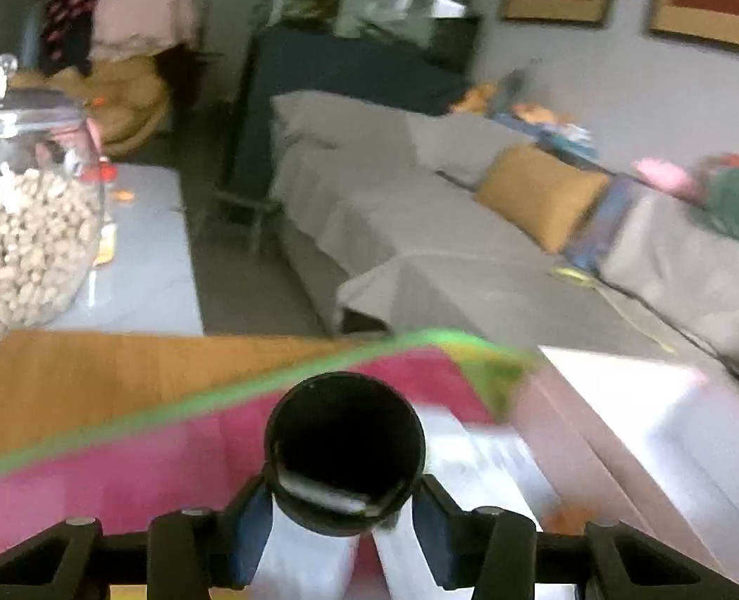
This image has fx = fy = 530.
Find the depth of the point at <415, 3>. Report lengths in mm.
That's 2364 millimetres.
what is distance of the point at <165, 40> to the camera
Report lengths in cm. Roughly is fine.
Approximately 208 centimetres.
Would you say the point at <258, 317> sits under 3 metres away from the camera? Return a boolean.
True
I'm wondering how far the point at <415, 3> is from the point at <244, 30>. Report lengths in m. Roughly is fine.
approx 1.91 metres
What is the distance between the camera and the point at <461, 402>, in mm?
383 millimetres, roughly.
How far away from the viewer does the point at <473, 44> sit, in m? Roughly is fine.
Roughly 2.36 metres from the viewpoint.
